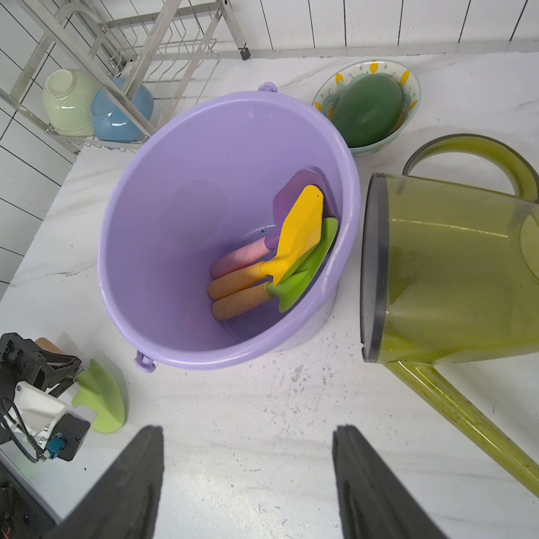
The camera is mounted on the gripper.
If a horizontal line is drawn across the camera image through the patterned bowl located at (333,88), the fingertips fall below it.
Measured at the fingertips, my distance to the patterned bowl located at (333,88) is 40 centimetres.
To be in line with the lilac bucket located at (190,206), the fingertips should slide 7 centimetres to the left.
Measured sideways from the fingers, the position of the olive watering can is 18 centimetres to the right.
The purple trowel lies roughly 26 centimetres from the fingertips.
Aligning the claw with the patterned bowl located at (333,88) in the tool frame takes 10 centimetres to the right and 11 centimetres up.
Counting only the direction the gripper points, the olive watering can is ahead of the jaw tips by 14 centimetres.
